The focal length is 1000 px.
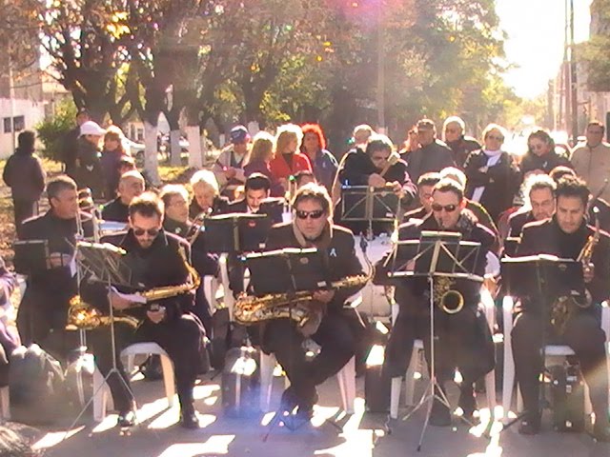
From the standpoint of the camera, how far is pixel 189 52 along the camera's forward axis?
80.0ft

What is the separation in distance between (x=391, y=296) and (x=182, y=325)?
2.18 m

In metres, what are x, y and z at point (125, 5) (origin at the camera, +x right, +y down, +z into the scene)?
(-2.97, -3.69, 16.50)

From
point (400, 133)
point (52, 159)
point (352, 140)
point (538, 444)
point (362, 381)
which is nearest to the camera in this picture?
point (538, 444)

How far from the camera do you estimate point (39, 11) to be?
12312 mm

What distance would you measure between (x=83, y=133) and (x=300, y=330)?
675cm

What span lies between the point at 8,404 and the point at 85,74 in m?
15.4

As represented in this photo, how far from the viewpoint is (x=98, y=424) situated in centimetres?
612

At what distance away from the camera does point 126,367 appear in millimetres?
6703

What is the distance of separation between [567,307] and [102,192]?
777cm

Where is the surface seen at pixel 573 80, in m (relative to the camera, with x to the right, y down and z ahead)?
(8.15, -4.50, 30.36)

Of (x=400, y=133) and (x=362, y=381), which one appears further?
(x=400, y=133)

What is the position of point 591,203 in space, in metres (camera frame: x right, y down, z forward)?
(2.16, -0.19, 7.54)

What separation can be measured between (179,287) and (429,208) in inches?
80.6

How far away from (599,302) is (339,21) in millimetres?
21427

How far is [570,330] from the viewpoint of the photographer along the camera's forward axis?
5.78m

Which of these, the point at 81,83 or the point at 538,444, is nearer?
the point at 538,444

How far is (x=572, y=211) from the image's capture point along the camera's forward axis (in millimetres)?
5938

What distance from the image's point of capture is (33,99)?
54.8 meters

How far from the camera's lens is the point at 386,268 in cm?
594

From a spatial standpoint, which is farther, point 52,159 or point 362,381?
point 52,159

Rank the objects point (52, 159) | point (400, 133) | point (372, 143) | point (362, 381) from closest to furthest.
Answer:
1. point (362, 381)
2. point (372, 143)
3. point (52, 159)
4. point (400, 133)

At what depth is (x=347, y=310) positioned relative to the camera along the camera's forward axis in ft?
20.5
